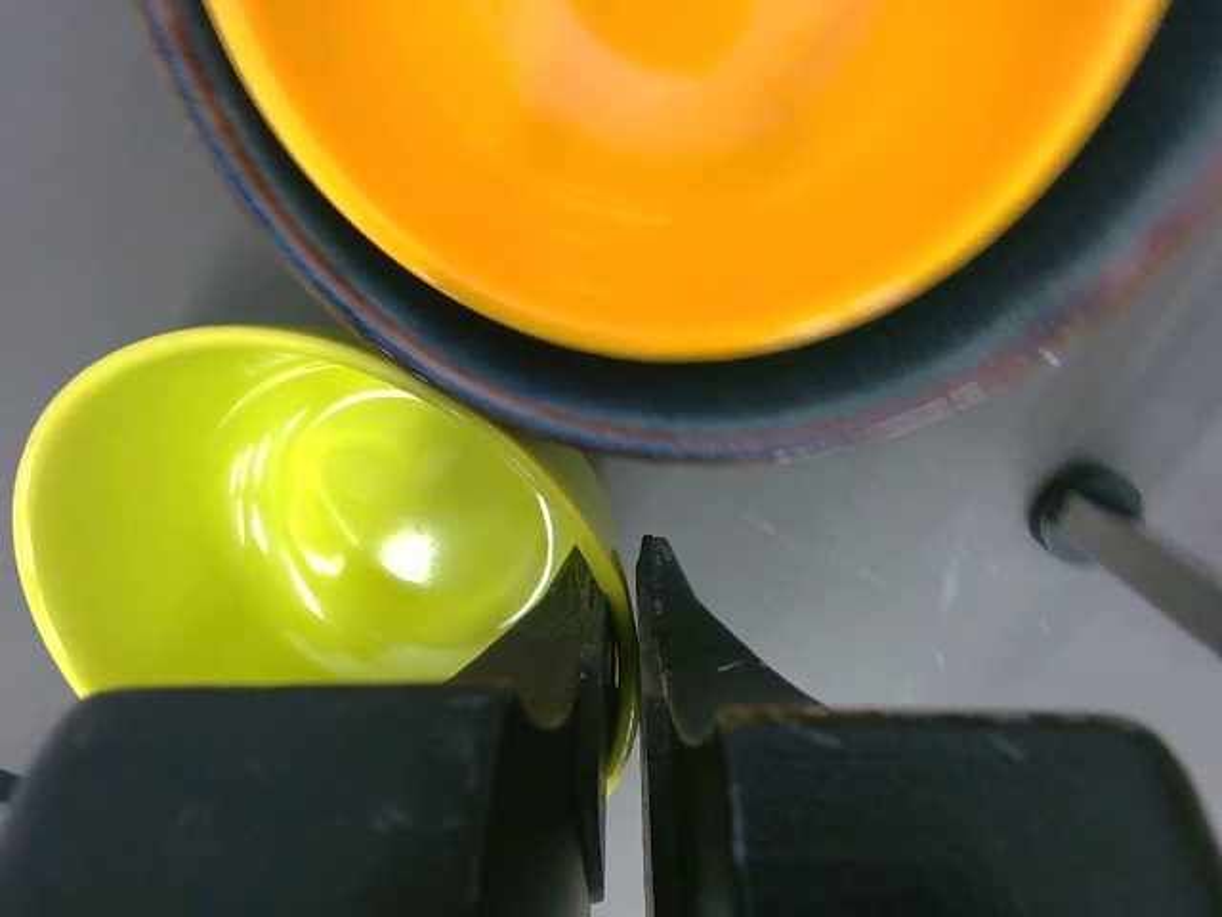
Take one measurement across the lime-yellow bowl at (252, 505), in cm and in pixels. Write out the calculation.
Actual size ≈ 10.4 cm
Edge pixels: (15, 484), (622, 583)
Size in pixels = √((622 − 15)² + (583 − 484)²) = 615 px
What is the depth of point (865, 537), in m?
0.181
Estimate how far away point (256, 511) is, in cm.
16.6
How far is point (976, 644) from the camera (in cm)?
19.1
